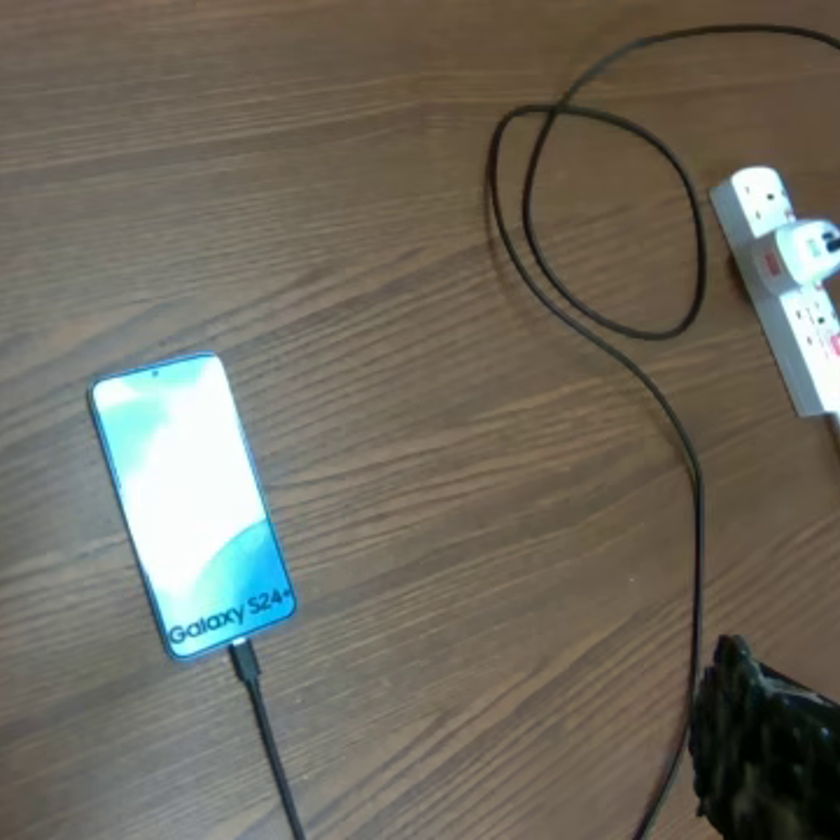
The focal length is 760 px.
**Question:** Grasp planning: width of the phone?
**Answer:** approximately 0.073 m

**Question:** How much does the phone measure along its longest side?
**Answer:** approximately 0.155 m

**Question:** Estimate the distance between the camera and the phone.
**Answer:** approximately 0.420 m

